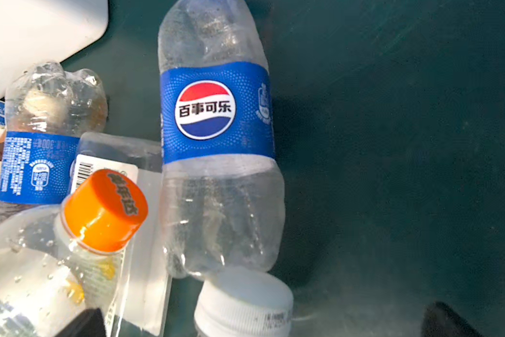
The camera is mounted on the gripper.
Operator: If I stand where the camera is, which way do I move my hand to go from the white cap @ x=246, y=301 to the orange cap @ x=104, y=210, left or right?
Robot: left
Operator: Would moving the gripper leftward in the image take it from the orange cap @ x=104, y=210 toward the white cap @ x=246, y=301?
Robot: no
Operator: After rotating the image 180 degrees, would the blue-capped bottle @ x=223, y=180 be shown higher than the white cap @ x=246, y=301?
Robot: no
